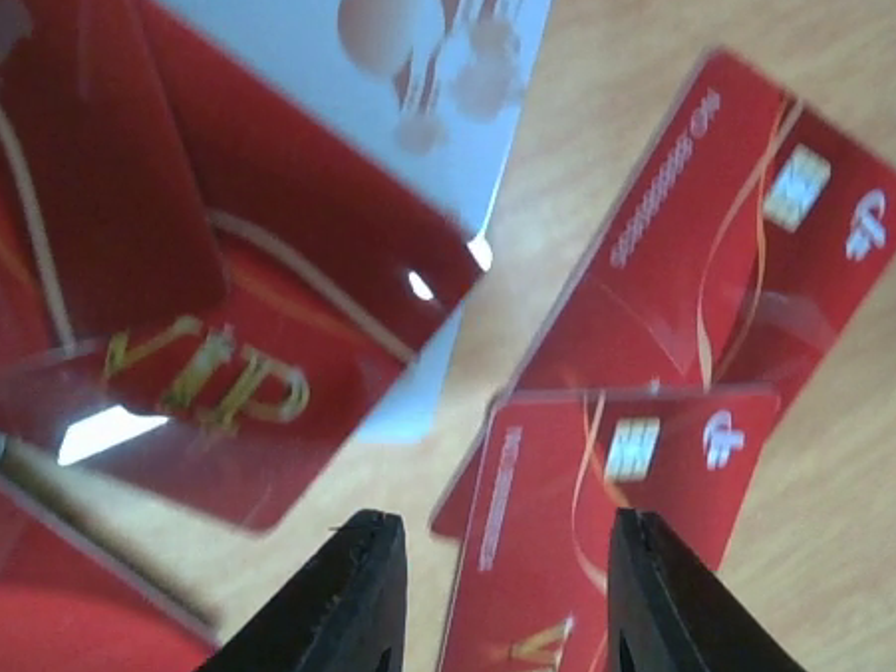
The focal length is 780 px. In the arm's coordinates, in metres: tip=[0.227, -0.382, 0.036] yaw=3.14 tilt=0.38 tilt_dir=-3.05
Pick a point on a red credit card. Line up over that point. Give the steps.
Red credit card: pixel (573, 454)
Going straight down, the gripper lands at: (446, 440)
Gap right in the picture ~ 0.021 m
Gap up in the picture ~ -0.007 m
Picture right, in the arm's axes = (cos(yaw), sin(yaw)) = (cos(3.14), sin(3.14)) = (-1.000, 0.002)
Picture up, in the arm's axes = (-sin(yaw), cos(yaw)) = (-0.002, -1.000)
Move = gap right * picture right + gap up * picture up = 0.021 * (-1.000, 0.002) + (-0.007) * (-0.002, -1.000) = (-0.021, 0.007) m
New position = tip + move = (0.227, -0.382) + (-0.021, 0.007) = (0.206, -0.375) m
Distance to move = sqrt((-0.021)**2 + 0.007**2) = 0.022 m
Lined up before moving (within 0.02 m)? 0.022 >= 0.02, so no
